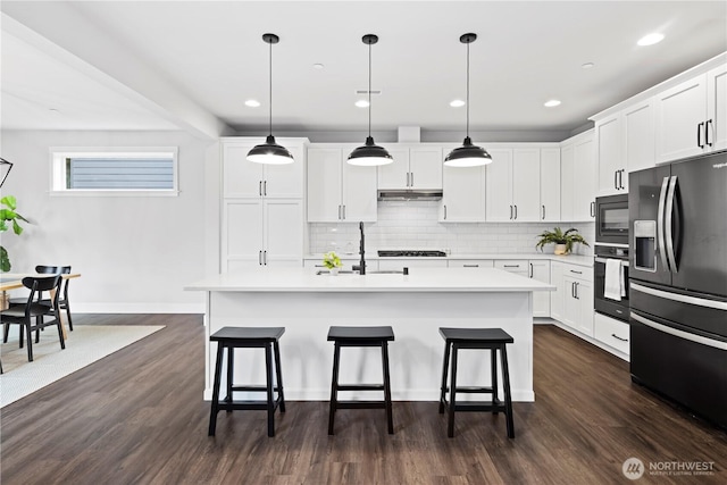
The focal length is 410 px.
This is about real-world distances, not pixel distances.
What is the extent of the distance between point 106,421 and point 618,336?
426 centimetres

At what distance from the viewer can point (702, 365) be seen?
2.61 m

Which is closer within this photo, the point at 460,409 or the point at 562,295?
the point at 460,409

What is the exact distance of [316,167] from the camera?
5598 millimetres

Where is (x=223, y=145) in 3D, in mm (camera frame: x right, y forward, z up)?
(-1817, 5367, 1250)

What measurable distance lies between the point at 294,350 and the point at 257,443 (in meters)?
0.74

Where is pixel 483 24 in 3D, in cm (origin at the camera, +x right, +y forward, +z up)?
(84, 291, 153)

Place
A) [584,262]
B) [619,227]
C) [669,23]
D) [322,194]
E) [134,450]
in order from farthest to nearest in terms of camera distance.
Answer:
1. [322,194]
2. [584,262]
3. [619,227]
4. [669,23]
5. [134,450]

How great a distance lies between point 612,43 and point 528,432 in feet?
9.60

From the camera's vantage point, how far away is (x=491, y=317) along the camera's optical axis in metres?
3.03

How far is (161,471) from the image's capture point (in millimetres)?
2148

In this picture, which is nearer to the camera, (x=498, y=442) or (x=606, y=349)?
(x=498, y=442)

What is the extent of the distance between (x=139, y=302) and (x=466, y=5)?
5789 millimetres

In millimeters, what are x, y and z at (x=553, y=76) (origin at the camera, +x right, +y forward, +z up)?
(1788, 3895, 1558)

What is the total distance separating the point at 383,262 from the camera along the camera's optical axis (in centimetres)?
529

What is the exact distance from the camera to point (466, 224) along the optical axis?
5992 mm

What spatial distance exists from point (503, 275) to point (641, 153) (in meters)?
1.67

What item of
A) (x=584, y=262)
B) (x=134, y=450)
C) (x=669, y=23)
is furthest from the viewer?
(x=584, y=262)

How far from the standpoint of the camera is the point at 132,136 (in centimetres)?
607

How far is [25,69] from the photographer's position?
151 inches

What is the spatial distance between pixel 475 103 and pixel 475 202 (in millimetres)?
1421

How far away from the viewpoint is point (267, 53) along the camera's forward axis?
3385 millimetres

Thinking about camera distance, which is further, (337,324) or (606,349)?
(606,349)
